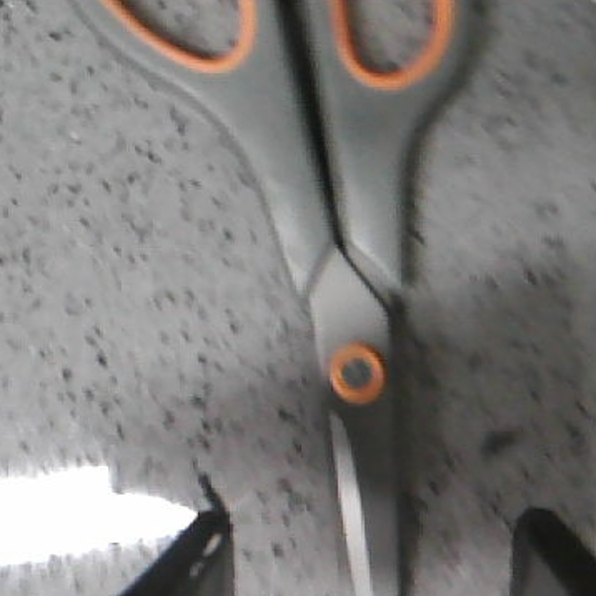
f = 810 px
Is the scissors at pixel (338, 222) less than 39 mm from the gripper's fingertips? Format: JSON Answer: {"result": false}
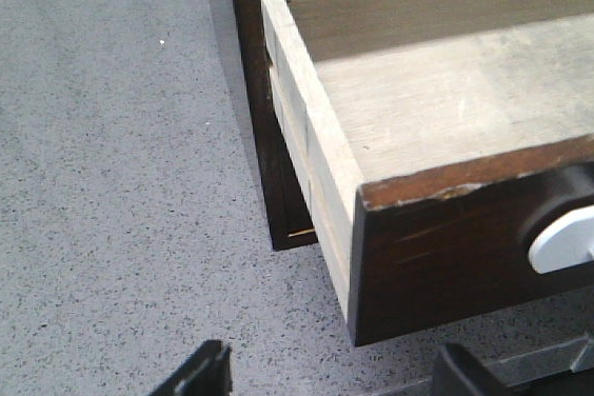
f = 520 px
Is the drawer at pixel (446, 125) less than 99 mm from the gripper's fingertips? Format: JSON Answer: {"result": false}
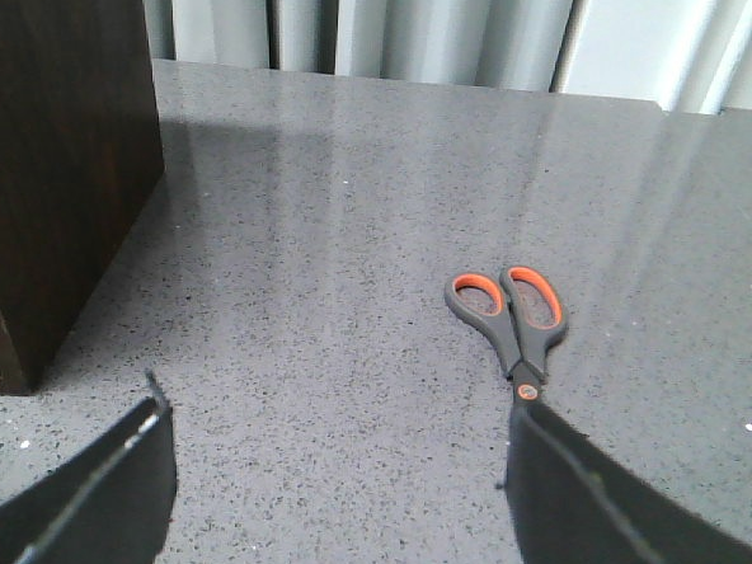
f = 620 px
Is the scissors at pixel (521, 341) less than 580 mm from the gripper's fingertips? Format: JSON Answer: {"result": true}
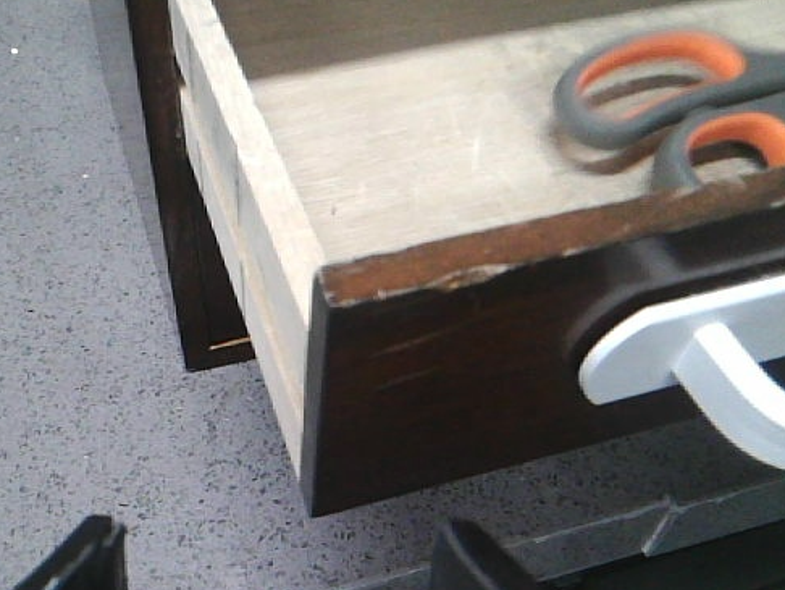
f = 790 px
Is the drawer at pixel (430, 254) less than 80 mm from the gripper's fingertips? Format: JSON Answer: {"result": true}
